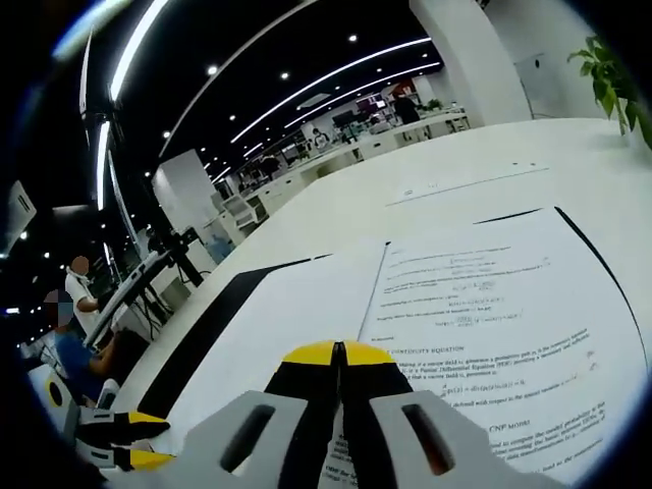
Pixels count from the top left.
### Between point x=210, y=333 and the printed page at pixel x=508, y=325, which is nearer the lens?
the printed page at pixel x=508, y=325

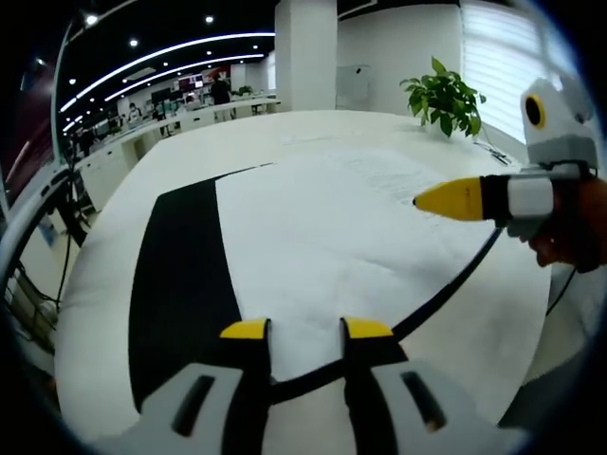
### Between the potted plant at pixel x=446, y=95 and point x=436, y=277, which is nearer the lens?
point x=436, y=277

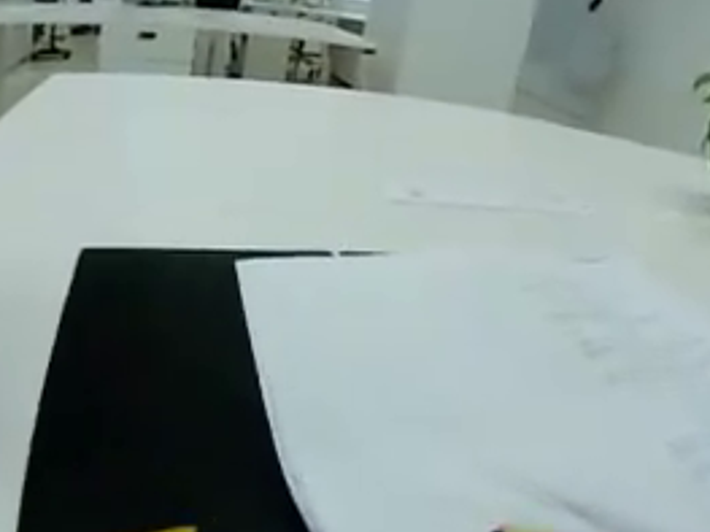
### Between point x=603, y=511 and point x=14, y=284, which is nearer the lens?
point x=603, y=511

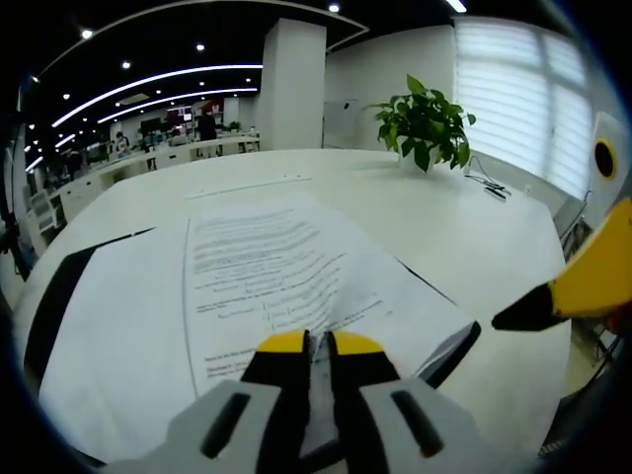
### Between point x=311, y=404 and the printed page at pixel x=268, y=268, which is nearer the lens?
point x=311, y=404

